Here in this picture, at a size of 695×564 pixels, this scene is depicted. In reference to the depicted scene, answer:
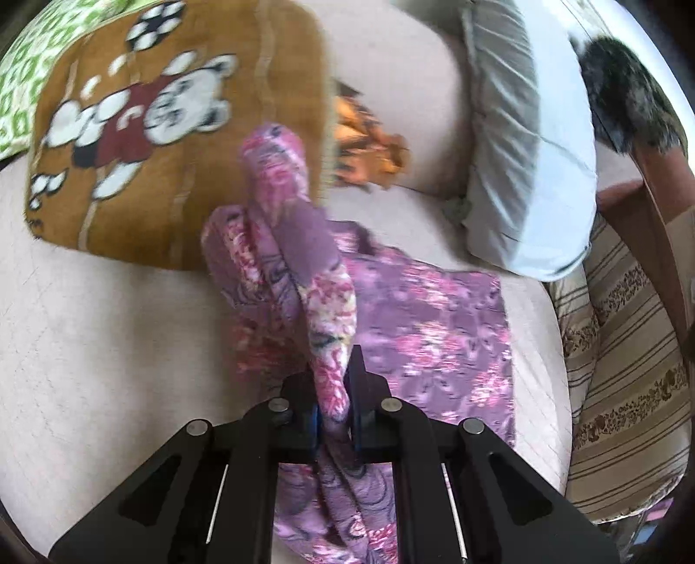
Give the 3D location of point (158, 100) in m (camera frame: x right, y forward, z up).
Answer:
(-0.179, 0.174, 0.184)

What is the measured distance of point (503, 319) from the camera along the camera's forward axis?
0.31 metres

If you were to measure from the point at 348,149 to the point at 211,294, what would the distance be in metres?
0.21

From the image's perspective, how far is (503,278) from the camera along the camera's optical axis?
1.258 feet

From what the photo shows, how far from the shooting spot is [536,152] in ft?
0.76

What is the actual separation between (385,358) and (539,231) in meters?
0.27

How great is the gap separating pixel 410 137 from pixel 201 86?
0.888 feet

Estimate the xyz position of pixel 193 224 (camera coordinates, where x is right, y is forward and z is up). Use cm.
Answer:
(-13.0, 21.4, 5.4)

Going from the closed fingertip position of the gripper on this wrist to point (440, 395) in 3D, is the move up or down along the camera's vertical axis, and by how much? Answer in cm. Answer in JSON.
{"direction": "down", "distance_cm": 8.2}

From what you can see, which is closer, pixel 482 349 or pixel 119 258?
pixel 119 258

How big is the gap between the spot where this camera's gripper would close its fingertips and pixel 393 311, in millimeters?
138

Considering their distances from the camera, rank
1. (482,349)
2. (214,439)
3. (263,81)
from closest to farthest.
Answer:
(214,439)
(263,81)
(482,349)

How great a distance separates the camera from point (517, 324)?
0.36 metres

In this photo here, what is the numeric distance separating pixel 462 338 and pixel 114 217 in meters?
0.39

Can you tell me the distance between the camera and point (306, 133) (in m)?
0.22

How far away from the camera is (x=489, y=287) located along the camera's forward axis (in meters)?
0.33

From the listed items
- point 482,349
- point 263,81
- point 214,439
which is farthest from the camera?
point 482,349

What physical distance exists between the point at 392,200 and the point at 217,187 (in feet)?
0.80

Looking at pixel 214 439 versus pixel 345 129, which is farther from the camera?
pixel 345 129

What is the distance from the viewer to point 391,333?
248 mm

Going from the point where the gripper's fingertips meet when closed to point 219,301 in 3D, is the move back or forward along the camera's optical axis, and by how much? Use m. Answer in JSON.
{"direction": "forward", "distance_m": 0.103}

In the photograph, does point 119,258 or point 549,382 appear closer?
point 119,258

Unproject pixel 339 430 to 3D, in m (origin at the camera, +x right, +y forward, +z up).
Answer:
(0.001, 0.081, -0.050)

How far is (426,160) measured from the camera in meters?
0.35

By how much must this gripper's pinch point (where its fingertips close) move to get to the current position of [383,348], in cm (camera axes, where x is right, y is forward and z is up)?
(4.4, 11.1, -2.5)

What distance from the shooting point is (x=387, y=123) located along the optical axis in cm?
30.2

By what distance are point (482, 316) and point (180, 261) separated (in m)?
0.35
